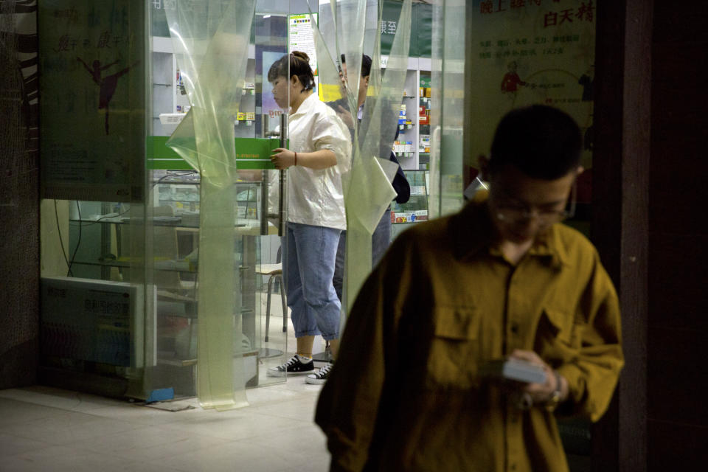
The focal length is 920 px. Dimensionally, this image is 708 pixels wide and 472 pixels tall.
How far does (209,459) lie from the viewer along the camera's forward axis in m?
3.85

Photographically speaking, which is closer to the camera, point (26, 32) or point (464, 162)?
point (464, 162)

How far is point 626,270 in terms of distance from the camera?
3.06 m

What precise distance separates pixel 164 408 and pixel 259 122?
1.57m

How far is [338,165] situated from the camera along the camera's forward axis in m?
5.22

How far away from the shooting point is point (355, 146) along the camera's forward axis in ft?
16.0

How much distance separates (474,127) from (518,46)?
352 mm

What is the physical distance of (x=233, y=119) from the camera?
462cm

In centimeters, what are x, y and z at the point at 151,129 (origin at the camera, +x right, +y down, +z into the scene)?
(-103, -54, 468)

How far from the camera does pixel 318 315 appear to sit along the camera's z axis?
527 cm

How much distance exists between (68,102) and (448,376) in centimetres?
405

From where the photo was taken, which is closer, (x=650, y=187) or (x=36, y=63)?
(x=650, y=187)

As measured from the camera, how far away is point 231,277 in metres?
4.63

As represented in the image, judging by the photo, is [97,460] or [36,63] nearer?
[97,460]

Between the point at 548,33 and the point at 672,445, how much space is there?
152cm

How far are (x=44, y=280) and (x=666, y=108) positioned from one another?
3.58m

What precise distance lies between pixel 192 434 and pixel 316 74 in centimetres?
451

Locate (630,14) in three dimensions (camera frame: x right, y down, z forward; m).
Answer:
(0.91, -0.73, 3.03)

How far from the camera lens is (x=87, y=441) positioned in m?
4.07

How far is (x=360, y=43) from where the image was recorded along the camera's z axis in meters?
5.00

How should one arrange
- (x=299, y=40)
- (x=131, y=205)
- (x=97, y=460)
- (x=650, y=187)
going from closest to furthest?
1. (x=650, y=187)
2. (x=97, y=460)
3. (x=131, y=205)
4. (x=299, y=40)

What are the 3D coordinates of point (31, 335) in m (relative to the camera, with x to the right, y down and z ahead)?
(-1.83, 0.56, 5.23)

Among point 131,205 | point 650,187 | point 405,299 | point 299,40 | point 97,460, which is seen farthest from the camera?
point 299,40
